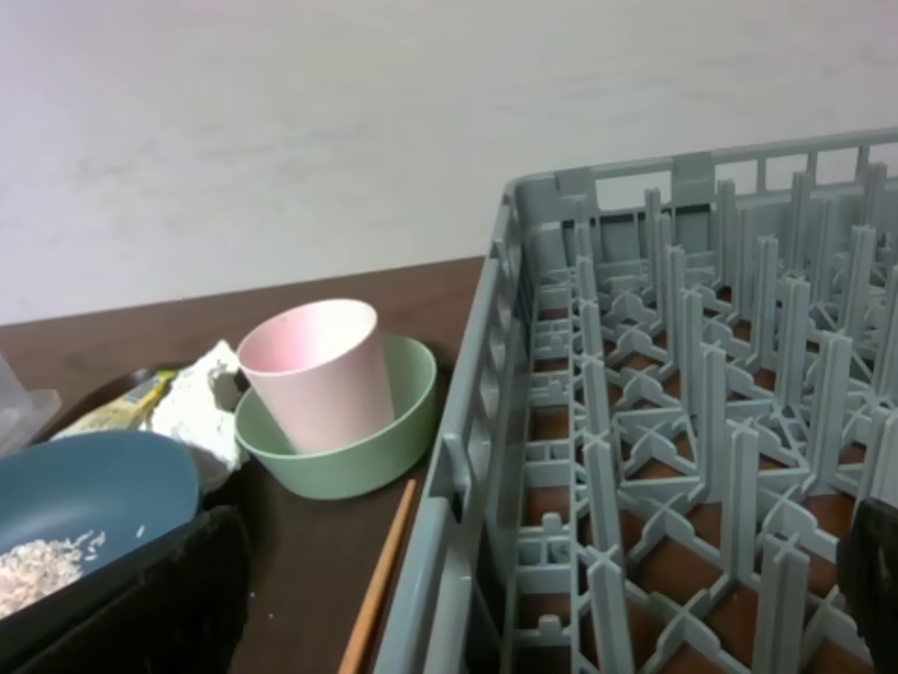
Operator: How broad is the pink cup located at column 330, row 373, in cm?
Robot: roughly 6.4 cm
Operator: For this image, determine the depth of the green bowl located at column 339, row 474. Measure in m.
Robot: The green bowl located at column 339, row 474 sits about 0.318 m away.
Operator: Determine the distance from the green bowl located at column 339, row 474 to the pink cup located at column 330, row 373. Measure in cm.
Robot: Somewhere around 5.6 cm.
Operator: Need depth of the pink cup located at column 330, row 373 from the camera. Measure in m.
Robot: It's 0.302 m away.
